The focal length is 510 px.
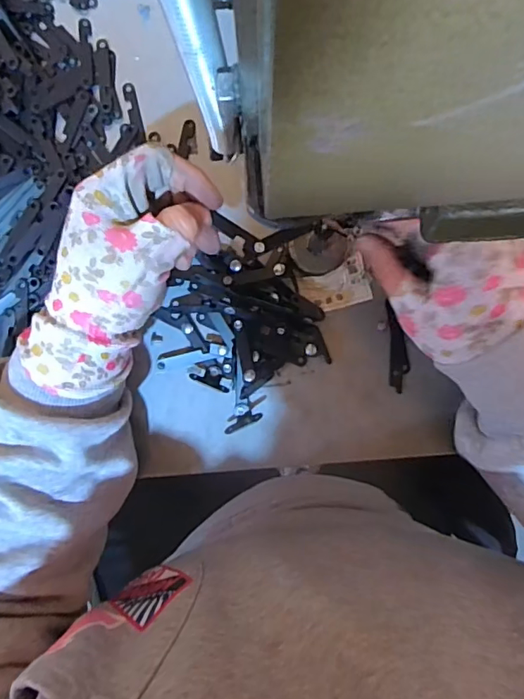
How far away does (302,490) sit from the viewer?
49.6 centimetres

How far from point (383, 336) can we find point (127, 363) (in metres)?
0.18

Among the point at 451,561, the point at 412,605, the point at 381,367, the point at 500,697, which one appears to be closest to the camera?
the point at 500,697

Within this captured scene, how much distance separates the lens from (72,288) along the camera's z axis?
26.8 centimetres

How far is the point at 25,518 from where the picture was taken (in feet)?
0.94

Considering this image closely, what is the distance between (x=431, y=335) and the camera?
0.28 metres

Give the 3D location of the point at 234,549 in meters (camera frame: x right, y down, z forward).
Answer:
(-0.018, 0.133, 0.342)

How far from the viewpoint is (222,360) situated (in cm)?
36.4

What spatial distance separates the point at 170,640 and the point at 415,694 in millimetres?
129

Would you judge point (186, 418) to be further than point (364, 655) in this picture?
Yes

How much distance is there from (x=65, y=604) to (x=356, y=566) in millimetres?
185

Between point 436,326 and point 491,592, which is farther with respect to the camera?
point 491,592

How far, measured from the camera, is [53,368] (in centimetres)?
28.0

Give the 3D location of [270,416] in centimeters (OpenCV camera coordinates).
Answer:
(0.6, 4.7, 36.2)

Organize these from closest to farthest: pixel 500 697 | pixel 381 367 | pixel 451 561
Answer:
pixel 500 697, pixel 451 561, pixel 381 367

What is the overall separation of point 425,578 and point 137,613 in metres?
0.17

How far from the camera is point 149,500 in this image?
2.557 feet

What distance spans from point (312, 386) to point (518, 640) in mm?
188

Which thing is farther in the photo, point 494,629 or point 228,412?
point 228,412

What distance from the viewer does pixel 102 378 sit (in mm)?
296

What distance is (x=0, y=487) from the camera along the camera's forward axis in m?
0.29

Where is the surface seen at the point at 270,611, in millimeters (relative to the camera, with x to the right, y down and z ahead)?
(5, 149, 292)

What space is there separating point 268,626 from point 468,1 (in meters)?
0.30
